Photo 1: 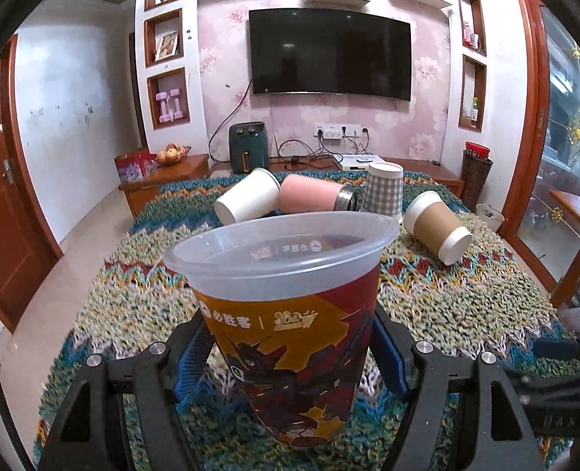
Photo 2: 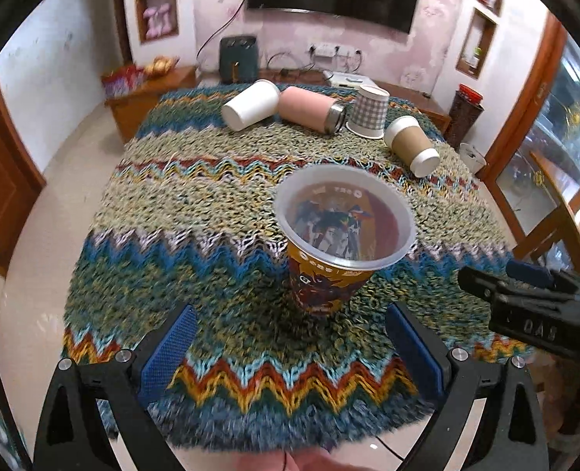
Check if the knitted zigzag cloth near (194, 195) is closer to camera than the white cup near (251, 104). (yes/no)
yes
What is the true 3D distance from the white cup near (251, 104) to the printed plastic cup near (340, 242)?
263 millimetres
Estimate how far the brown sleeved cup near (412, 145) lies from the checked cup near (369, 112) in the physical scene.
95 millimetres
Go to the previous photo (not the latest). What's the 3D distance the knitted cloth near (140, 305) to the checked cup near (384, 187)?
347 millimetres
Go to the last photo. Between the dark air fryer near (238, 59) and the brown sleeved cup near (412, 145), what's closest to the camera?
the brown sleeved cup
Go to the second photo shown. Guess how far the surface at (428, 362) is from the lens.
68 millimetres
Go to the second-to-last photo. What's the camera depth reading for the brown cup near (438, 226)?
250 millimetres
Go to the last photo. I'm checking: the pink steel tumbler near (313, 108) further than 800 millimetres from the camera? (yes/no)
no
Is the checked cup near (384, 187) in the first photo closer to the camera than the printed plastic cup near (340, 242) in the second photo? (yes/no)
no
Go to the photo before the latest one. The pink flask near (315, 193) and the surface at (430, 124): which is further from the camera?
the surface at (430, 124)
